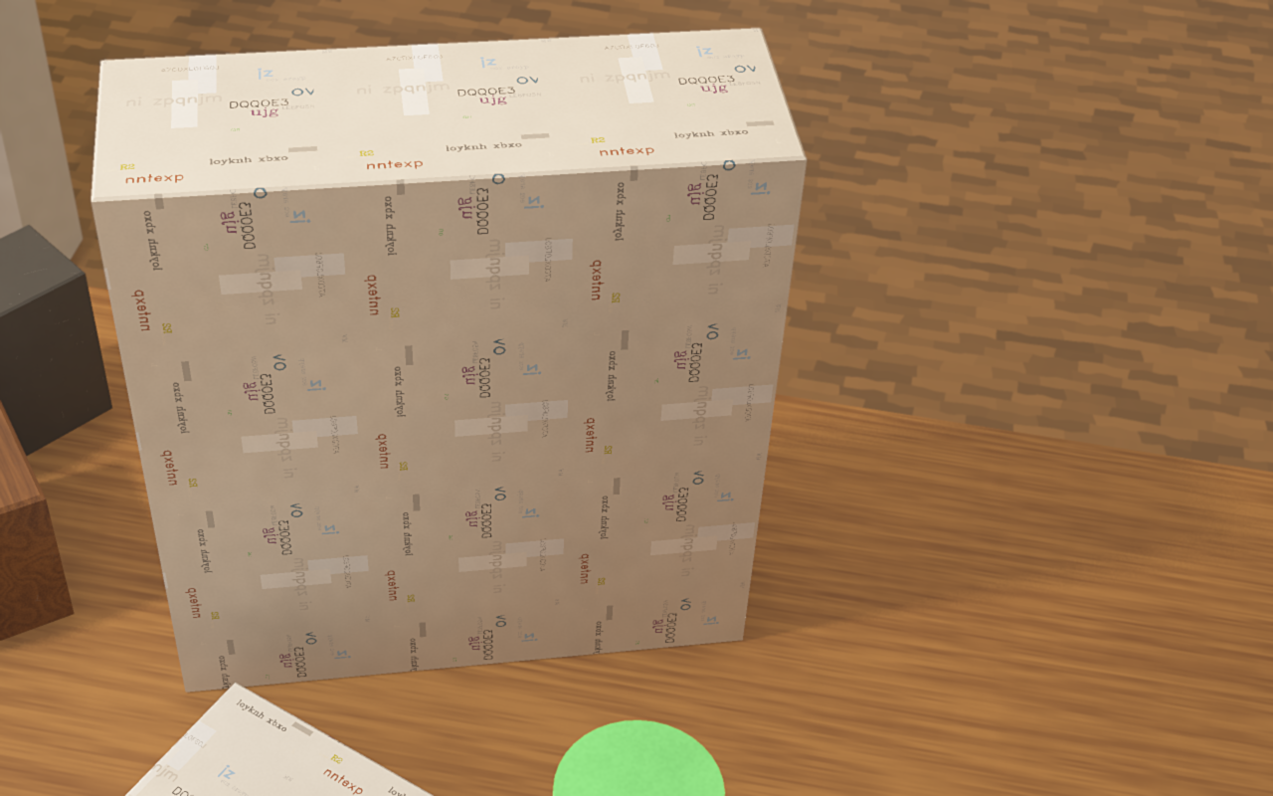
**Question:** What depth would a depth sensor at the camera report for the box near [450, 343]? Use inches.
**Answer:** 21.4 inches

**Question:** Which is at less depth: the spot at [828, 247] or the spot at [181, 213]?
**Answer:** the spot at [181, 213]

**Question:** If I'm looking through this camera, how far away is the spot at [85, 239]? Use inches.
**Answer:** 85.1 inches

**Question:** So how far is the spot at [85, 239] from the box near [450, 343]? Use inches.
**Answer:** 67.7 inches

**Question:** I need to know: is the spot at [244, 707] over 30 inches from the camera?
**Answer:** no

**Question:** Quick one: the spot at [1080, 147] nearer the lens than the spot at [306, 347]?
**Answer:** no

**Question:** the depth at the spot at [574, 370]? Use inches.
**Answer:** 22.0 inches

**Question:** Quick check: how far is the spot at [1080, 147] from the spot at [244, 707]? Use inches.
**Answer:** 76.0 inches

